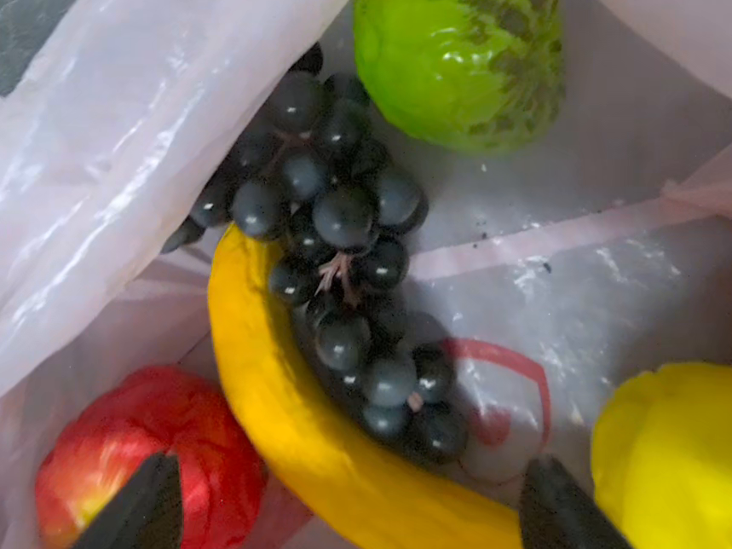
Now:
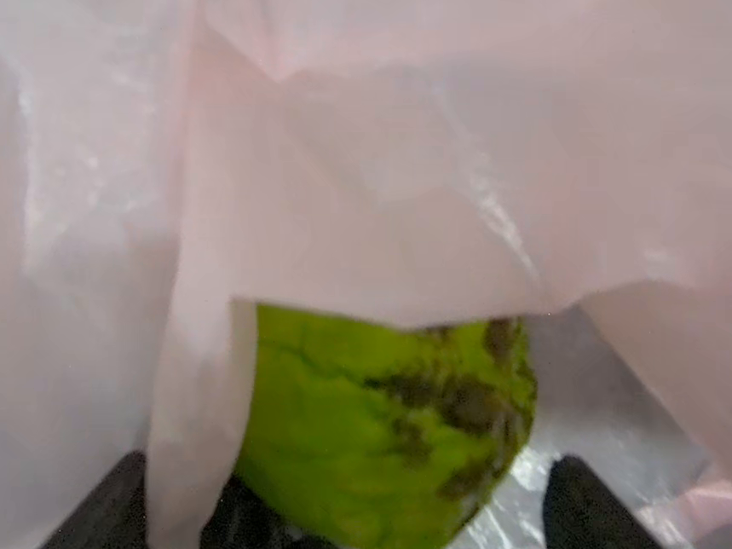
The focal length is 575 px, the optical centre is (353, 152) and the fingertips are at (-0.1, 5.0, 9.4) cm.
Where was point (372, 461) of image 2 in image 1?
[454, 43]
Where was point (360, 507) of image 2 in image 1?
[442, 82]
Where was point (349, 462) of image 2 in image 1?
[439, 54]
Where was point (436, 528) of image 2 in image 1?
[487, 98]
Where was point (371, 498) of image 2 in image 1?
[450, 74]
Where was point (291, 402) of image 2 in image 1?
[407, 6]
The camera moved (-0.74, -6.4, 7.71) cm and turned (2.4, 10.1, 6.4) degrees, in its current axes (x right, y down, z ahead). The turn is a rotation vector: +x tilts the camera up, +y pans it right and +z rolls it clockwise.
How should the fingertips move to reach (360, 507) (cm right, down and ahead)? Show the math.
Match in image 1: (442, 82)
Lens distortion: small
Without the rotation = (442, 82) rotated by (-2.4, -10.1, -6.4) degrees = (333, 103)
Disparity in y = 103 - 507 = -404 px
Pixels from centre = 103 - 152 = -49 px
Depth = (focal length * move down - pixels from centre * move ahead) / disparity = (575 * (-6.4) - (-49) * 7.71) / (-404) = (-3680 - (-377.79)) / (-404) = -3302.21 / (-404) = 8.2 cm
Right of the camera ≈ 0.1 cm
Down from the camera ≈ 4.7 cm
Offset = (right, down, depth) - fingertips = (0.1, 4.7, 8.2) - (-0.1, 5.0, 9.4) = (0.2, -0.3, -1.2) cm
Would closing now pinch that exact spot? yes
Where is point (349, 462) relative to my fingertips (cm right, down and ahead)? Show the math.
Match in image 1: (439, 54)
Lens distortion: small
Without the rotation = (439, 54) rotated by (-2.4, -10.1, -6.4) degrees = (327, 76)
Disparity in y = 76 - 462 = -386 px
Pixels from centre = 76 - 152 = -76 px
Depth = (focal length * move down - pixels from centre * move ahead) / disparity = (575 * (-6.4) - (-76) * 7.71) / (-386) = (-3680 - (-585.96)) / (-386) = -3094.04 / (-386) = 8.0 cm
Right of the camera ≈ 0.0 cm
Down from the camera ≈ 4.0 cm
Offset = (right, down, depth) - fingertips = (0.0, 4.0, 8.0) - (-0.1, 5.0, 9.4) = (0.1, -1.0, -1.4) cm
Would closing now pinch that exact spot? maybe
